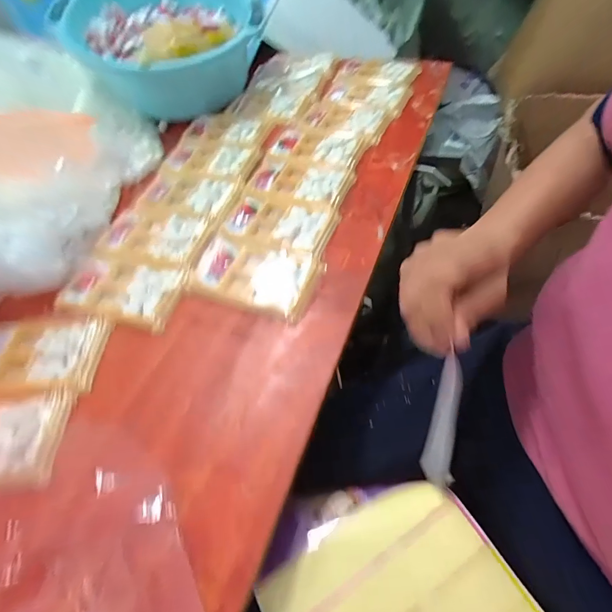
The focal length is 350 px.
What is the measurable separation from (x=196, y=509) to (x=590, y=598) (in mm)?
301

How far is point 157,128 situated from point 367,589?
65.5 cm

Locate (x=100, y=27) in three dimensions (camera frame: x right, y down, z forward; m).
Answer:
(-0.325, -0.445, 0.604)

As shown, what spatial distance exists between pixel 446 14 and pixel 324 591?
4.456 ft

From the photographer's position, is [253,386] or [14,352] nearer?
[253,386]

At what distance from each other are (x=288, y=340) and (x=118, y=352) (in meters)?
0.181

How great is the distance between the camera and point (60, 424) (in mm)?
333

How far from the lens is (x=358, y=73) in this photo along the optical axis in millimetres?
624

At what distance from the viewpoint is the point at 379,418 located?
36.3 centimetres

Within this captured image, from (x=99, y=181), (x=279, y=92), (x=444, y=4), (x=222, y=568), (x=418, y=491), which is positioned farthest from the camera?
(x=444, y=4)

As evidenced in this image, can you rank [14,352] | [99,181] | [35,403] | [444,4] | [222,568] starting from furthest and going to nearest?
[444,4], [99,181], [14,352], [35,403], [222,568]

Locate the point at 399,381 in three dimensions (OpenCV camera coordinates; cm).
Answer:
(10.6, 8.6, 38.5)

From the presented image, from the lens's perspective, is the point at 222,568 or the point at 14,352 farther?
the point at 14,352

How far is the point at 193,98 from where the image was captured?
0.587 m

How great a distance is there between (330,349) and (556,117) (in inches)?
29.33

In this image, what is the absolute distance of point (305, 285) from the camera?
14.57 inches

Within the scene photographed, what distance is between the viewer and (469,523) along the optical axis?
0.900 feet

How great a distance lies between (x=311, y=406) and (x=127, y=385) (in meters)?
0.184

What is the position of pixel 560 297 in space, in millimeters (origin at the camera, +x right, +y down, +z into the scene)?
(185, -6, 239)

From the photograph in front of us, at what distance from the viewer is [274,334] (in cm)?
35.4

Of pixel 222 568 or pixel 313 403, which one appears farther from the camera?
pixel 313 403

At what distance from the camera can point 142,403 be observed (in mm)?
339

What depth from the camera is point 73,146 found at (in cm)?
50.0
